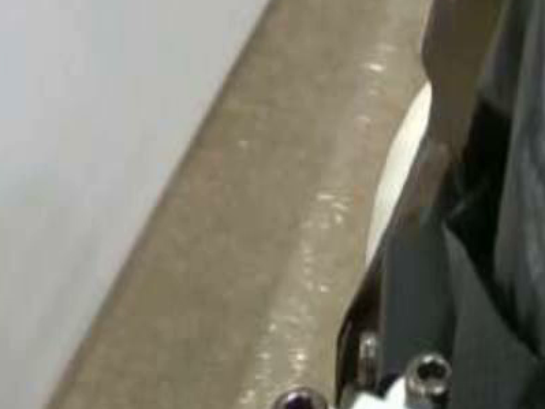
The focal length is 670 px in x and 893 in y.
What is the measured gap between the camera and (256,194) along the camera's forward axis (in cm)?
69.1

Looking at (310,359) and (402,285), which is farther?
(310,359)

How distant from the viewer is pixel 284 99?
2.534ft

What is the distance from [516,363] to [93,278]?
1.836ft

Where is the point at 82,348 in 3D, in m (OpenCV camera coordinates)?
(-0.154, 0.091, 0.604)

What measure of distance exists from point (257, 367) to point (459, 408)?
49.6 cm

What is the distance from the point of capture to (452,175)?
120 mm

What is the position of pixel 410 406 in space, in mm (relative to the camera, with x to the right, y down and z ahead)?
(21, 23, 97)

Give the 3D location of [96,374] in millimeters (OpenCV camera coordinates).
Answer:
(-143, 107, 602)

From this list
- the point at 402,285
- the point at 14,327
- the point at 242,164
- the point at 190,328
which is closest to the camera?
the point at 402,285

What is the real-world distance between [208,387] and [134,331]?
3.42 inches

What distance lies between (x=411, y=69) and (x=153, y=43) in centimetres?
28.9

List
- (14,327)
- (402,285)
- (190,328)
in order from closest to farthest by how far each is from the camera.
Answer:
(402,285)
(14,327)
(190,328)

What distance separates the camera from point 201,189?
2.328ft

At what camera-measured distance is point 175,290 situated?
0.640m

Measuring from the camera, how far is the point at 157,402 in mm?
576

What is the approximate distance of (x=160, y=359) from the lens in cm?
60.0

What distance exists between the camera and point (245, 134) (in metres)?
0.749

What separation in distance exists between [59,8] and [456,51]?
0.468 meters

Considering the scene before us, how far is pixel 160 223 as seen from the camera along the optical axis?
27.07 inches

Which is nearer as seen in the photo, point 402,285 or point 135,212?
point 402,285

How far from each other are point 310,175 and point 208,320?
0.526 ft

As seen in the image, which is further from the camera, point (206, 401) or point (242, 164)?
point (242, 164)
